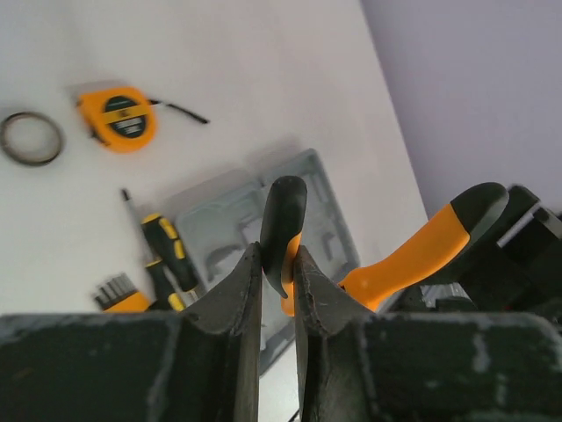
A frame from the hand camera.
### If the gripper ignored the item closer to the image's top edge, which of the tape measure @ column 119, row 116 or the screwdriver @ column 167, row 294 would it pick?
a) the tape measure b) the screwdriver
b

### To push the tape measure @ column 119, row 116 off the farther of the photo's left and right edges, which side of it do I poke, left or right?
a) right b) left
b

